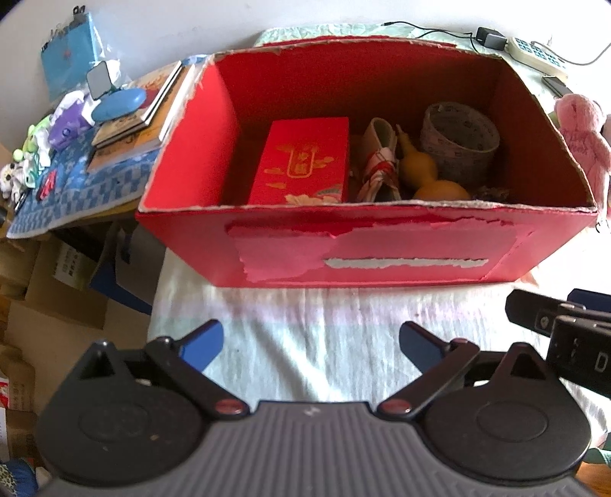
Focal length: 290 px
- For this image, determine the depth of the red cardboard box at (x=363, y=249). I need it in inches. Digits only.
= 7
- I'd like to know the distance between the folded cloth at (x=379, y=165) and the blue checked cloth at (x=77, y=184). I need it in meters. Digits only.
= 0.48
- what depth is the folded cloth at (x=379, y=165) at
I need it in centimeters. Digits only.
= 22
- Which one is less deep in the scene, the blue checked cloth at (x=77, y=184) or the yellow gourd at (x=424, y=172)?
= yellow gourd
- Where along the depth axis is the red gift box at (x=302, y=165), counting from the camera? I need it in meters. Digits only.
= 0.23
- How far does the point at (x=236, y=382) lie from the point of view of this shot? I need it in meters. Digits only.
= 0.21
